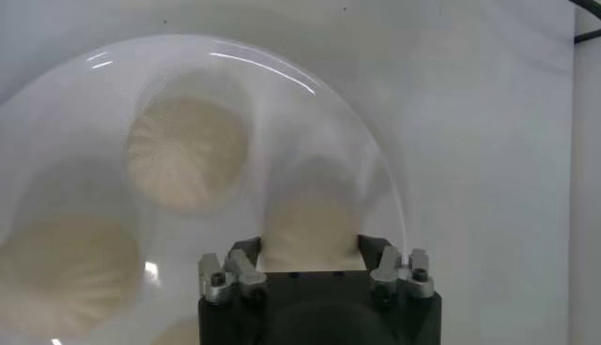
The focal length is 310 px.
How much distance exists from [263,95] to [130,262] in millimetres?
158

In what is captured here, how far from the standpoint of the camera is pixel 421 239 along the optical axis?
0.889 ft

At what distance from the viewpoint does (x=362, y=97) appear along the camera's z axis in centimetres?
27.1

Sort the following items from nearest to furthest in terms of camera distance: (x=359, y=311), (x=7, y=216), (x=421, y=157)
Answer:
1. (x=359, y=311)
2. (x=7, y=216)
3. (x=421, y=157)

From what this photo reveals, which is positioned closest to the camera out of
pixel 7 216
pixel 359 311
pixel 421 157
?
pixel 359 311

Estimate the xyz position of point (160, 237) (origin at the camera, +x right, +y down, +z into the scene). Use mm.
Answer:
(-107, 45, 230)

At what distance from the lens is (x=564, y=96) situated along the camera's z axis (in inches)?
12.00

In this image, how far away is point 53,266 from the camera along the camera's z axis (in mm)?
205

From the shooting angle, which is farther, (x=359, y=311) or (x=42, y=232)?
(x=42, y=232)

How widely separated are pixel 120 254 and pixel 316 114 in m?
0.178

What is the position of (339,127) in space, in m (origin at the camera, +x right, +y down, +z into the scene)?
(0.029, -0.039, 0.244)

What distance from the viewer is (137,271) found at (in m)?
0.225

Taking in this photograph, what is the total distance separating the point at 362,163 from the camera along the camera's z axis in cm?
24.7

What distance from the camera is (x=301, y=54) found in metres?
0.264

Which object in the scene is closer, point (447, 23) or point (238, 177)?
point (238, 177)

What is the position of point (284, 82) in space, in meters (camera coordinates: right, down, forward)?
(-0.015, -0.073, 0.238)

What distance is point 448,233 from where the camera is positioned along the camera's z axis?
0.276 metres

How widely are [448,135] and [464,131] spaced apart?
1.7 cm

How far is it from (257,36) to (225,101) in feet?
0.220

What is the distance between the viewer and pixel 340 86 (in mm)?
268

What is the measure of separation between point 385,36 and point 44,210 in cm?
30.3

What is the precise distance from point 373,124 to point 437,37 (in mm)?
107

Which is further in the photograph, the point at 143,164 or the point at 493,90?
the point at 493,90
